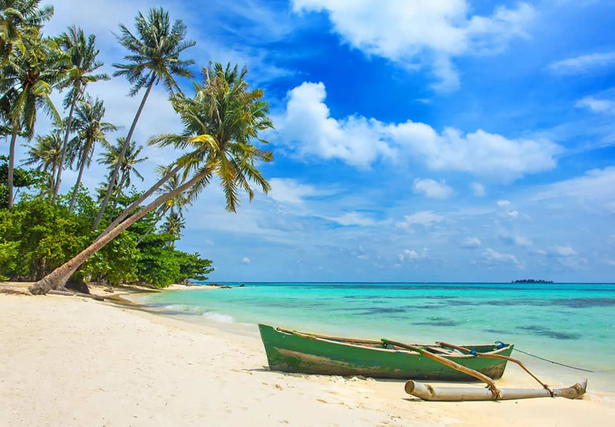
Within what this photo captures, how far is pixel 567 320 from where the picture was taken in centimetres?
2034

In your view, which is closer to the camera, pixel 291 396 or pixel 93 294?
pixel 291 396

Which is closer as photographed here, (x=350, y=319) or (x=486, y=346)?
(x=486, y=346)

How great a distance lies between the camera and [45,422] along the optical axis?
347cm

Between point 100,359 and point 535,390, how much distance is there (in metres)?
7.61

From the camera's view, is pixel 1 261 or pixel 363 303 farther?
pixel 363 303

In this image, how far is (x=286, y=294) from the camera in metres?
52.0

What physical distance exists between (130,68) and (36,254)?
1003 cm

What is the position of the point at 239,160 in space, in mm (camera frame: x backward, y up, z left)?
(-15898, 2205, 2857)

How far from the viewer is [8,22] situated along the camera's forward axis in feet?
47.1

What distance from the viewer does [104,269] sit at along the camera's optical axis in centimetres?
1817

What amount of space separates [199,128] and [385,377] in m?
12.5

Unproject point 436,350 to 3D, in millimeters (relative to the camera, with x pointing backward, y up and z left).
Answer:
(-8305, -3002, -2832)

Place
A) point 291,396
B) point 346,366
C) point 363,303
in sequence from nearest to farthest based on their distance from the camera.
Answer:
point 291,396, point 346,366, point 363,303

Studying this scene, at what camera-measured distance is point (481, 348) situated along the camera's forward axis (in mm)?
9023

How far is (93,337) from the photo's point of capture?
25.7ft

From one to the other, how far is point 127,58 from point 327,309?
19.0 meters

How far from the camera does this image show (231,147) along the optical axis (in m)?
15.5

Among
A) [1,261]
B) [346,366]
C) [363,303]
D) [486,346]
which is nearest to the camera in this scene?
[346,366]

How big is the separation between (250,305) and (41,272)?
13.1 metres

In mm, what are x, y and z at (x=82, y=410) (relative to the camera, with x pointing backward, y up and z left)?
(-3859, -2008, 2291)

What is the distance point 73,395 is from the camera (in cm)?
428

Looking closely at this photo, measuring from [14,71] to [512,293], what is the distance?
2647 inches
